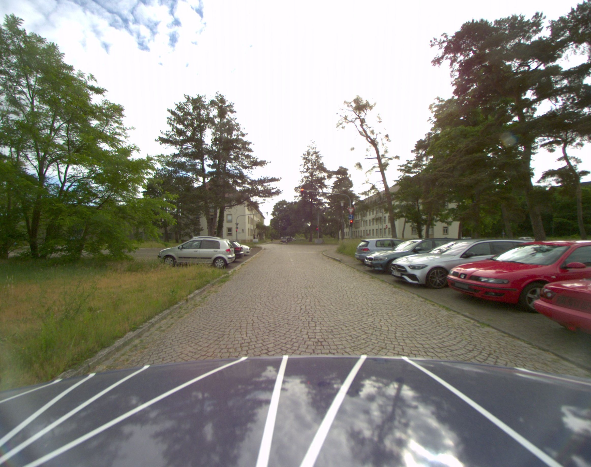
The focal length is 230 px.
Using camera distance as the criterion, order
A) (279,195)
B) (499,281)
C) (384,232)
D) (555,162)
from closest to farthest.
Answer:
(499,281) → (555,162) → (279,195) → (384,232)

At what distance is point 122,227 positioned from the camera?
12062 millimetres

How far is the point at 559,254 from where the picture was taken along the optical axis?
5.41 meters

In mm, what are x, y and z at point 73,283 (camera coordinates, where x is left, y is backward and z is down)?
(7350, -7284, 1650)

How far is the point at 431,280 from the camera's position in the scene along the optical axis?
698cm

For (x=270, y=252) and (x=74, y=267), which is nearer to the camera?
(x=74, y=267)

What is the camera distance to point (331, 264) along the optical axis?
14266 mm

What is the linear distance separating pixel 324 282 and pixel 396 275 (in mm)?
2434

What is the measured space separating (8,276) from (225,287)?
23.5 ft

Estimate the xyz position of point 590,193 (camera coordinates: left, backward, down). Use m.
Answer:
(-85.40, -71.41, -11.37)

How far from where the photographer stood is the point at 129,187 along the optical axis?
970cm

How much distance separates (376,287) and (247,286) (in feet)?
14.6

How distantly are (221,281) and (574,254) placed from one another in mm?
9522

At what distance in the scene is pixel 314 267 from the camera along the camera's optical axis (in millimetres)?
12567

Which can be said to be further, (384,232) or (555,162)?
(384,232)

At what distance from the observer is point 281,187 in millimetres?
30872

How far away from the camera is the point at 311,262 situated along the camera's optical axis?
49.7 ft

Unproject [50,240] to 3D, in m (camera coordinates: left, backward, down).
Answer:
(10.30, -9.26, 0.29)

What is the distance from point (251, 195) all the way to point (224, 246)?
761 inches

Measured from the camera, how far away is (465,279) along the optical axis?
561cm

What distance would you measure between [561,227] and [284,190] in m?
98.7

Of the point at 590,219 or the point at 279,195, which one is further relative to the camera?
the point at 590,219

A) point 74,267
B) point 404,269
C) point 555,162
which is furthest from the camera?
point 555,162
